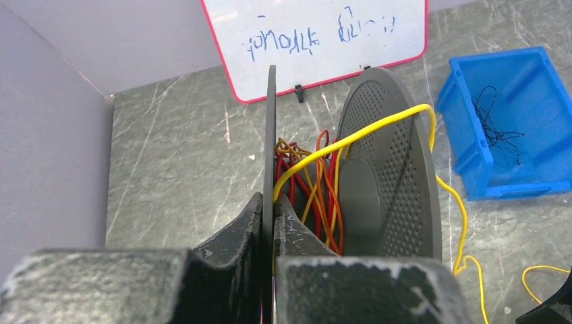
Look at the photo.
range to the surface at (15, 146):
19 inches
larger camera distance the surface at (183, 244) or the surface at (145, 84):
The surface at (145, 84)
the surface at (118, 53) depth from viewpoint:
26 inches
